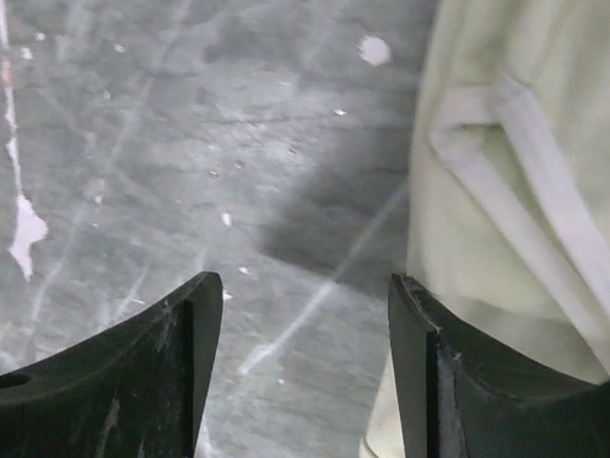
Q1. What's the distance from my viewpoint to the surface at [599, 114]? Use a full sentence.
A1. From the lens, the surface at [599, 114] is about 11.1 centimeters away.

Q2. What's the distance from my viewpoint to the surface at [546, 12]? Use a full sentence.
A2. From the lens, the surface at [546, 12] is about 10.7 centimeters away.

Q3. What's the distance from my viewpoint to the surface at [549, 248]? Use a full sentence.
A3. From the lens, the surface at [549, 248] is about 12.5 centimeters away.

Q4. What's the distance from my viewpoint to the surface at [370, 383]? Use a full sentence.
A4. From the lens, the surface at [370, 383] is about 17.2 centimeters away.

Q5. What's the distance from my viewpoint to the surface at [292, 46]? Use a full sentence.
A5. From the lens, the surface at [292, 46] is about 13.5 centimeters away.

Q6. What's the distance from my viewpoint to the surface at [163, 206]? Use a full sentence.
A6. From the lens, the surface at [163, 206] is about 17.4 centimeters away.

